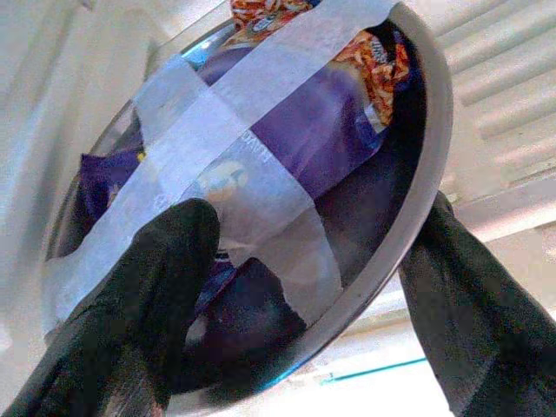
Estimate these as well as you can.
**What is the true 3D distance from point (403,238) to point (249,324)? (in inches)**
Roughly 2.1 inches

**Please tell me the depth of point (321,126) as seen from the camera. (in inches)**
Roughly 4.1 inches

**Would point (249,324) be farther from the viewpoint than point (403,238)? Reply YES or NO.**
YES

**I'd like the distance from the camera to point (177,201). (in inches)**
Roughly 4.1 inches

